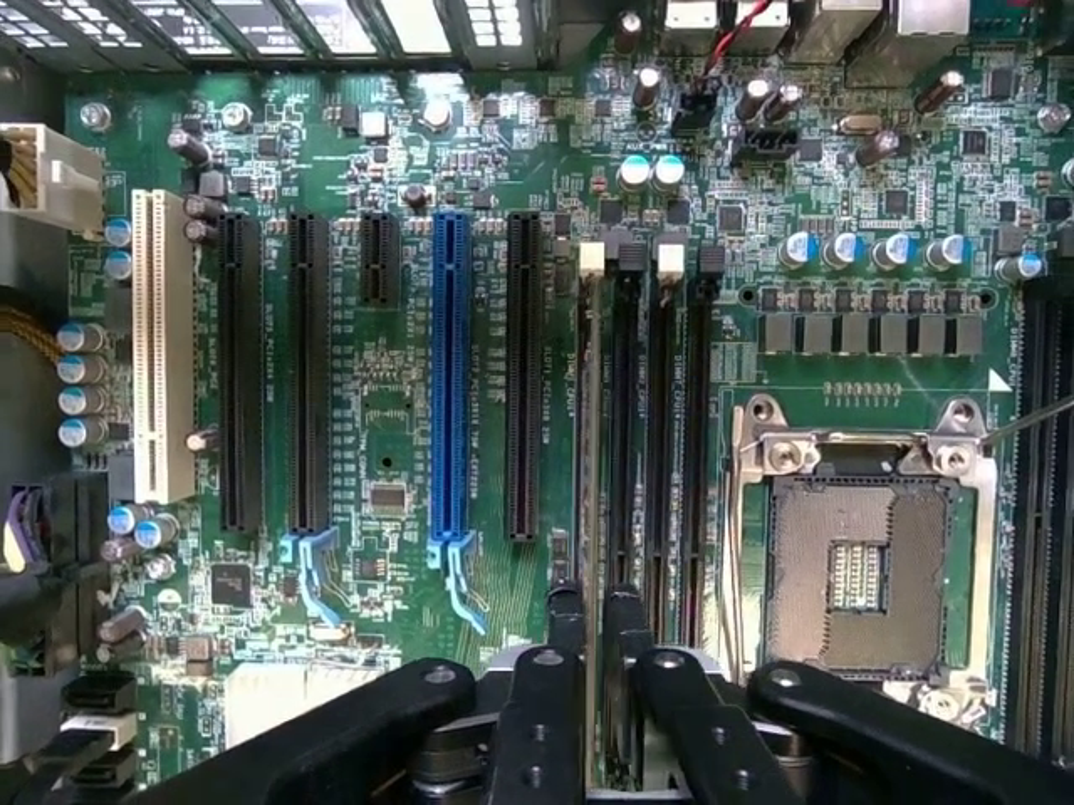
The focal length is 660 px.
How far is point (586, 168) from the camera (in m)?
0.19
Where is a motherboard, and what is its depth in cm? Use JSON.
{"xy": [598, 327], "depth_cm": 18.2}
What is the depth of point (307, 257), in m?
0.18
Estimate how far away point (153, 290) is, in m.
0.18
